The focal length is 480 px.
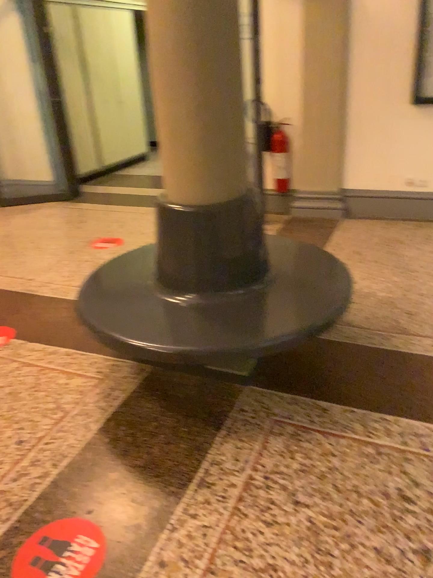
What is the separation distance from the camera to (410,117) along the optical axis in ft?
13.5

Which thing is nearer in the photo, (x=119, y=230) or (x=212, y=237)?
(x=212, y=237)

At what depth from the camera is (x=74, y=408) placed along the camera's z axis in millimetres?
2244

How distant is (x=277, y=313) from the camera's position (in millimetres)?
2041

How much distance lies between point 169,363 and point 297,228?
2.78 meters

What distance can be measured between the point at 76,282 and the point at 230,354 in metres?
2.12

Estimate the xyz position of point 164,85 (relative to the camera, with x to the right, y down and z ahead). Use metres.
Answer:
(-0.21, -0.82, 2.01)

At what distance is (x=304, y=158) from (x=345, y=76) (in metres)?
0.78

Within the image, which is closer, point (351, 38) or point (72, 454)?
point (72, 454)

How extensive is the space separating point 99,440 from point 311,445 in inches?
34.9

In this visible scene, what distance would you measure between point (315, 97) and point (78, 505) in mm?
3864

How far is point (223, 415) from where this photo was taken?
2.14 meters

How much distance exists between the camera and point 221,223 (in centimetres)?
206

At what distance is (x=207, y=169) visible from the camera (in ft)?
6.64

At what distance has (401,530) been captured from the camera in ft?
5.17

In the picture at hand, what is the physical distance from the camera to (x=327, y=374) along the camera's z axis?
92.3 inches

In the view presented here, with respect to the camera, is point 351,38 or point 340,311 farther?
point 351,38

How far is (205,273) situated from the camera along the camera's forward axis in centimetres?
215

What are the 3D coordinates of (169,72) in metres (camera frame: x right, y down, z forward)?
(-0.19, -0.86, 1.96)

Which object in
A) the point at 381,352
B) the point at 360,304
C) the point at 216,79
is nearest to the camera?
the point at 216,79

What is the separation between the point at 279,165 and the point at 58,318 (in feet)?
8.10

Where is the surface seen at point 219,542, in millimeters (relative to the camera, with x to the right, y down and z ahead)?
(11, 848, 1570)

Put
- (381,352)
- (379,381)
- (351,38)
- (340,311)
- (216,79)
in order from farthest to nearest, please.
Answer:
(351,38) > (381,352) > (379,381) > (340,311) > (216,79)
